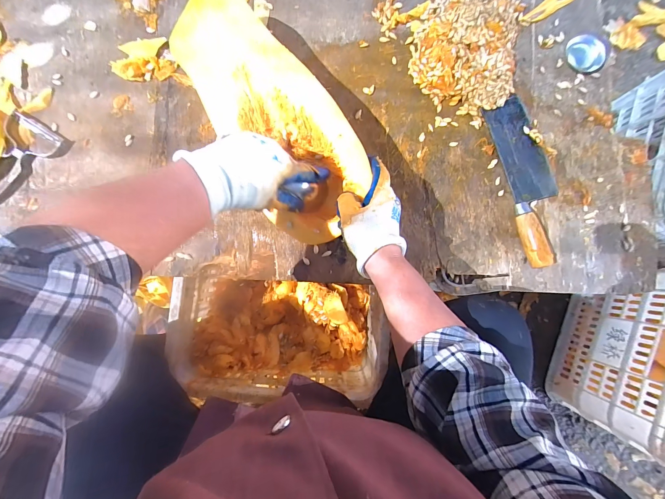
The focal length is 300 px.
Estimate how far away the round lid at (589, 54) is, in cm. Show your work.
Edge pixels: (564, 53), (608, 53)
Real size across the view ≈ 7.2 cm
Size in the image = 608 − 564 = 44 px
Distance from the camera = focal length × real size / size in the image = 300 × 7.2 / 44 = 49.1 cm
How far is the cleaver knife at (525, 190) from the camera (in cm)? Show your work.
Edge pixels: (504, 102), (553, 264)
Real size across the view ≈ 26.3 cm
Size in the image = √((553 − 504)² + (264 − 102)²) = 169 px
Distance from the camera = focal length × real size / size in the image = 300 × 26.3 / 169 = 46.7 cm
